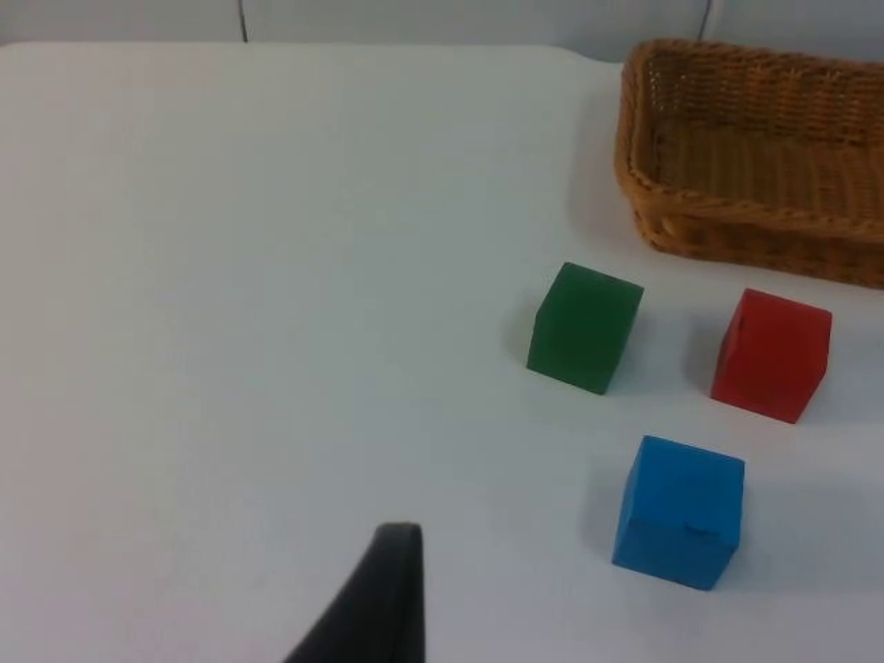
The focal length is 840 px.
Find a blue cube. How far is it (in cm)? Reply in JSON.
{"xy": [680, 510], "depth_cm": 39.6}
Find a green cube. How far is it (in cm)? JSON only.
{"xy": [583, 328], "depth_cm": 46.8}
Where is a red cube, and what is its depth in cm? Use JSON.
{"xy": [772, 354], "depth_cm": 46.3}
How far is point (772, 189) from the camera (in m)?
0.614
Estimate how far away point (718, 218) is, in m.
0.519
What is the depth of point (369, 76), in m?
0.708
